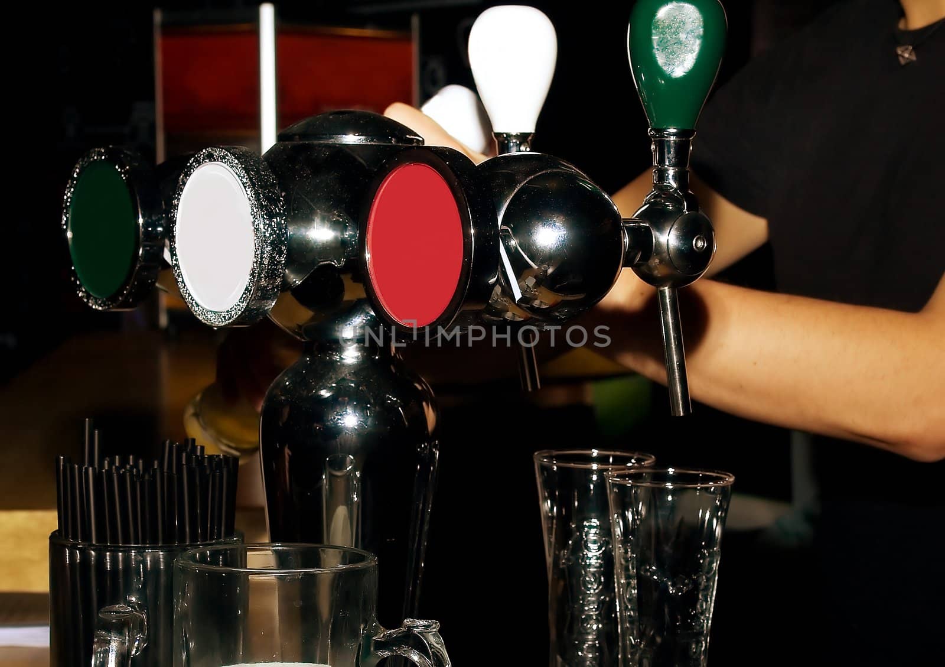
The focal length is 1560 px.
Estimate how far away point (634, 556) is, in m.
0.723
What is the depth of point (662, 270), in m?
0.703
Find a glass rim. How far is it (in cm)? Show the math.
Pixel: (276, 546)
Edge pixels: (176, 559), (376, 559)
Apparent size = 376 − 176 = 200 px
Real size ≈ 8.5 cm
Distance from the camera = focal length × real size / apparent size = 1560 × 8.5 / 200 = 66.3 cm
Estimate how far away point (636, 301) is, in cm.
100.1
